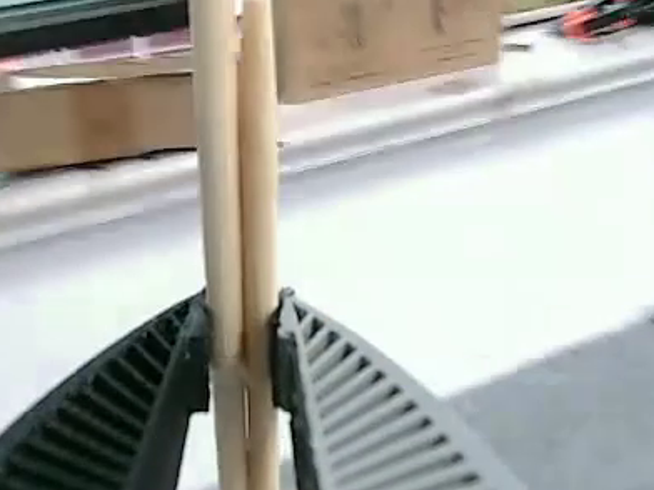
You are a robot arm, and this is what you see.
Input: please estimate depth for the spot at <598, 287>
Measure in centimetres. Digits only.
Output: 70.4
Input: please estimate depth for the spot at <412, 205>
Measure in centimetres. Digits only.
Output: 58.3
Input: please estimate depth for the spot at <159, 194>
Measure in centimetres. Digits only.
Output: 45.9
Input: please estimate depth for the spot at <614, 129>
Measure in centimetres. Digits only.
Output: 65.8
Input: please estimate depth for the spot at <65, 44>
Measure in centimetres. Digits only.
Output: 75.4
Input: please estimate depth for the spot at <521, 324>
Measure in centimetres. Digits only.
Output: 67.2
